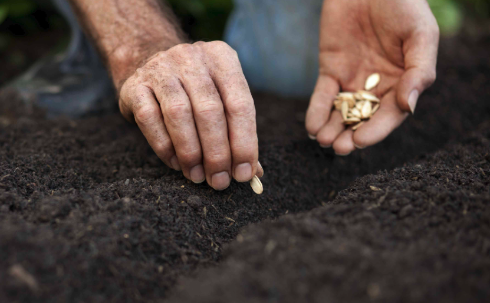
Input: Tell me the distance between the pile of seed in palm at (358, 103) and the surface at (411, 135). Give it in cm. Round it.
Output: 8 centimetres
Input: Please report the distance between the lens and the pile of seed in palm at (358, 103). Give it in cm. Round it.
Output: 33 centimetres
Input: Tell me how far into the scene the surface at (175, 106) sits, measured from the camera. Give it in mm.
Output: 226 millimetres
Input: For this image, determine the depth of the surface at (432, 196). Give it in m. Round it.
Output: 0.22 metres
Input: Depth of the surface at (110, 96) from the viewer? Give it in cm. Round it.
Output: 42 centimetres
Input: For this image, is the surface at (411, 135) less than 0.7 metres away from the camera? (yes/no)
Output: Yes
